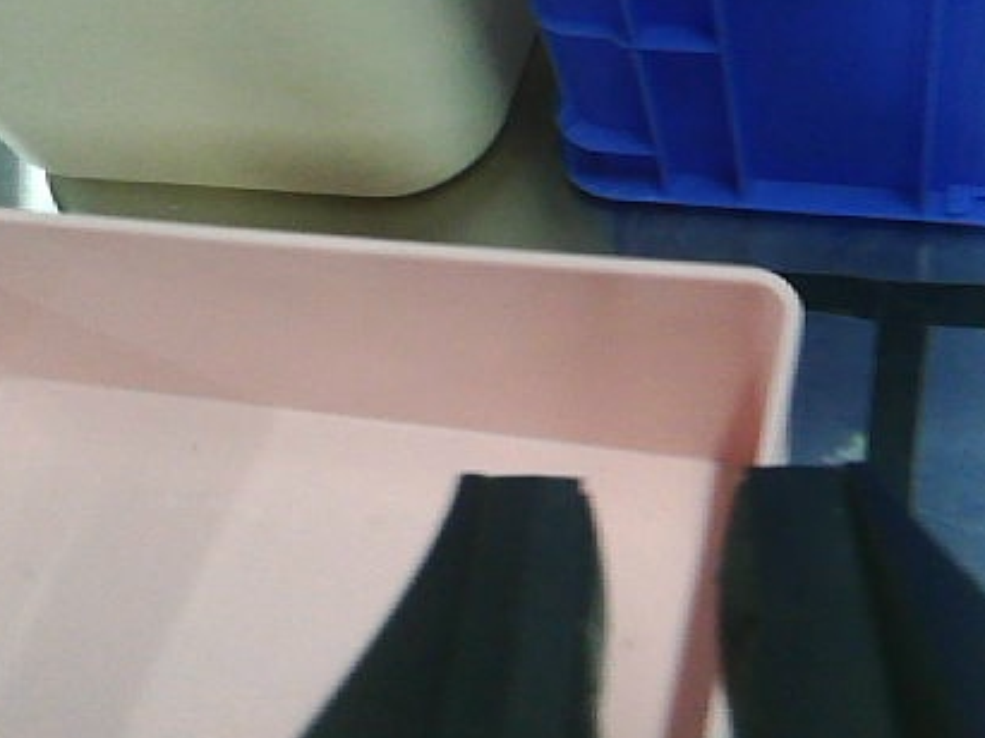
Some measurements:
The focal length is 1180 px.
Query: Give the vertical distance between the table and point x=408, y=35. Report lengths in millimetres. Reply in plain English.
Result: It's 88 mm up.
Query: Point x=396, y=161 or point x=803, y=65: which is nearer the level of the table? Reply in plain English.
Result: Point x=396, y=161 is lower.
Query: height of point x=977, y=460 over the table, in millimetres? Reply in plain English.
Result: It's 0 mm up.
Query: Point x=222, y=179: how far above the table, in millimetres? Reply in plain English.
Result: Its height is 16 mm.
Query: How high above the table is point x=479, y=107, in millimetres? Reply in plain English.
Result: Its height is 35 mm.
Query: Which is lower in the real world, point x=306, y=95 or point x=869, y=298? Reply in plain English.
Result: Point x=869, y=298 is lower.
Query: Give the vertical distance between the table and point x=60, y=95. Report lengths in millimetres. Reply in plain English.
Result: Its height is 67 mm.
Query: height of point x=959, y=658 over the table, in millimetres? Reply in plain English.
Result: It's 269 mm up.
